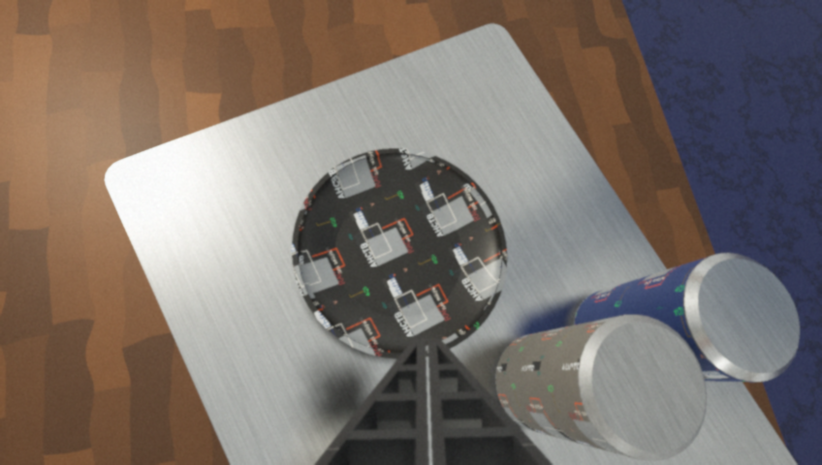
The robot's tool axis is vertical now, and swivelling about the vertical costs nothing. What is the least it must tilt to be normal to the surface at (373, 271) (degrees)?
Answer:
0
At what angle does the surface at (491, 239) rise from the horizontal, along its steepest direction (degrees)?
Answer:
39
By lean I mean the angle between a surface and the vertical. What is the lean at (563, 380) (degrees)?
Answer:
0
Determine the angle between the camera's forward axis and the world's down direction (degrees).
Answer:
20
